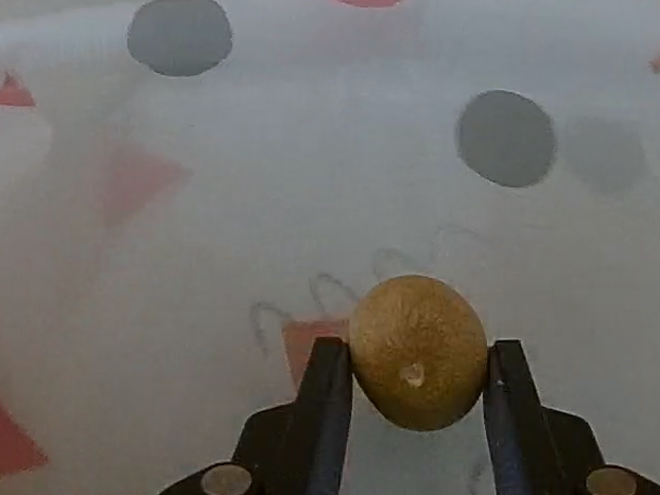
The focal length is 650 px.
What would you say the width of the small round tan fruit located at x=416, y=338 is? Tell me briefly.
Just about 0.9 in.
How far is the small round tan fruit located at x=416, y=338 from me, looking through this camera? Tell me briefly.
The small round tan fruit located at x=416, y=338 sits about 4.2 in away.
